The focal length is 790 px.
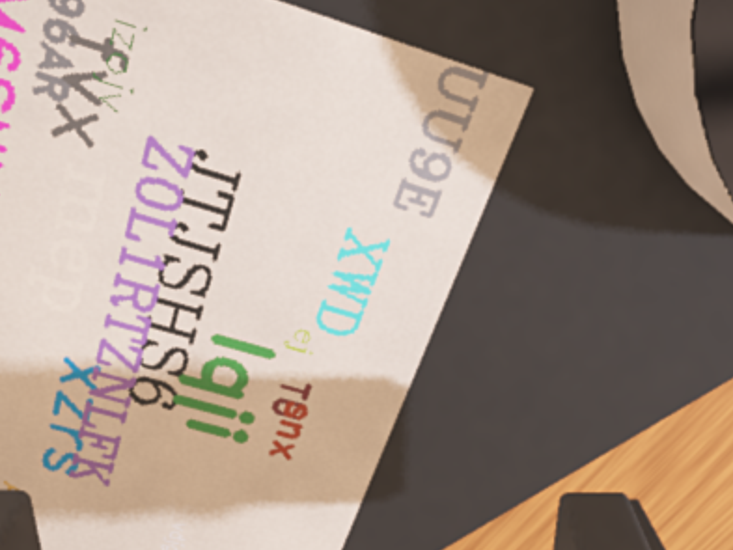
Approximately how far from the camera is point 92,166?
11.7 centimetres

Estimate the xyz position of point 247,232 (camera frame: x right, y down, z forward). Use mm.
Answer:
(-18, -7, 122)

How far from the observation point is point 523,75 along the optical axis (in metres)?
0.112

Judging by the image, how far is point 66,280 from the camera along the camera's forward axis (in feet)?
0.411

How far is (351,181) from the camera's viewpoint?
0.119 m

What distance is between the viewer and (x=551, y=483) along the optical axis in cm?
14.3

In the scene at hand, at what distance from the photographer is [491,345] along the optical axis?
0.430 feet

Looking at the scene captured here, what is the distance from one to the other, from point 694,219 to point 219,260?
2.92 inches

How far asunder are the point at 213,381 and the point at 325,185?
4.0 cm

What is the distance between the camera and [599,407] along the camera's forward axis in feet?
0.448

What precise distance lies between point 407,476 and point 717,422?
0.180 feet

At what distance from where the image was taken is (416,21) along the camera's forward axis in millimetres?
109

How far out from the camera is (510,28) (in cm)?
10.9

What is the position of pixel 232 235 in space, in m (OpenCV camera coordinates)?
(-0.021, -0.006, 0.122)

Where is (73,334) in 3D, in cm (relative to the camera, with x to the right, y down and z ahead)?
(-4.8, 1.0, 13.0)
